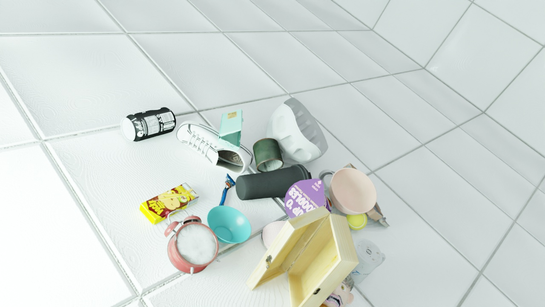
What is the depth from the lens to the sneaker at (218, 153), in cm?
117.2
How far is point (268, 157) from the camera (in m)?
1.18
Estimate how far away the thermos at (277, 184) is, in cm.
117.2
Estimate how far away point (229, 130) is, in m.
1.14
